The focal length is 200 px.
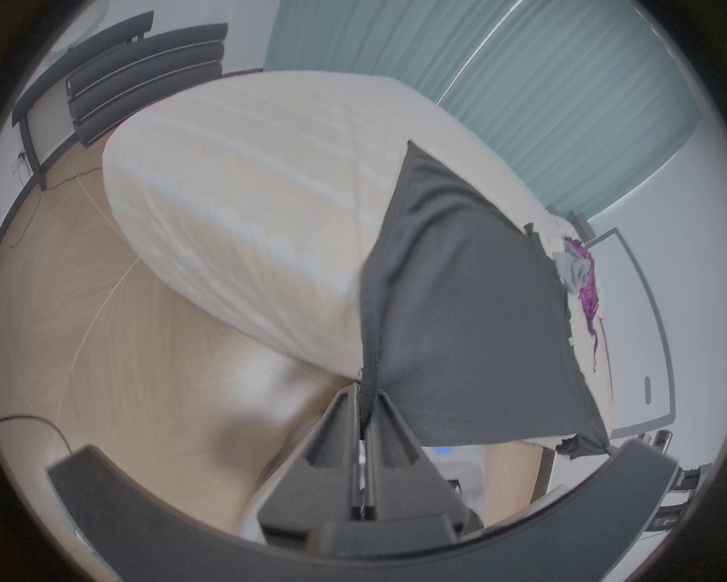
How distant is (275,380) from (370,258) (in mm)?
454

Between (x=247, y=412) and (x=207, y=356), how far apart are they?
0.173 metres

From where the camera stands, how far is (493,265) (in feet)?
0.832

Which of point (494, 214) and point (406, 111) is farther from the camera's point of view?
point (406, 111)

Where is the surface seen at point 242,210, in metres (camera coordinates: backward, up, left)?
(-0.149, 0.071, 0.106)

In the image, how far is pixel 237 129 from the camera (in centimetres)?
17.0

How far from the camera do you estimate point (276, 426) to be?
41.7 cm

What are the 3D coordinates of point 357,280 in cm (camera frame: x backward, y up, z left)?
(-17.1, 0.9, 0.5)

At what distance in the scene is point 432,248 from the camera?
0.204 meters

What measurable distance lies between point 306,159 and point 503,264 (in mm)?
312

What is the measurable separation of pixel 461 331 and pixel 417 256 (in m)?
0.092

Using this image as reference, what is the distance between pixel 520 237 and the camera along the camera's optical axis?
0.361 m

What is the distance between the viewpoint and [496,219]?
328 millimetres

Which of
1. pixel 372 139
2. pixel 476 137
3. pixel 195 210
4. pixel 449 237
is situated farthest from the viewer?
pixel 476 137

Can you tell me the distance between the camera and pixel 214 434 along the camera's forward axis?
34.1 centimetres

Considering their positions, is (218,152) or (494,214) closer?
(218,152)

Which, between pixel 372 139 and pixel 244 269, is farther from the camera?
pixel 372 139

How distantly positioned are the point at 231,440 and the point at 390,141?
0.739 meters

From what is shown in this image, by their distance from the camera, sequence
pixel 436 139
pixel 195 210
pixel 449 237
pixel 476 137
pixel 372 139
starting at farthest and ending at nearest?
1. pixel 476 137
2. pixel 436 139
3. pixel 372 139
4. pixel 449 237
5. pixel 195 210

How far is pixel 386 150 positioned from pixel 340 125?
8.4 centimetres

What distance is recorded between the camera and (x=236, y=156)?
0.510 ft

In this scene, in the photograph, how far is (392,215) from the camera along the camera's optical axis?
209 millimetres

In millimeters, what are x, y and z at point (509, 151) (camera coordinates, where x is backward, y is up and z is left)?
(-1148, 1126, -1179)
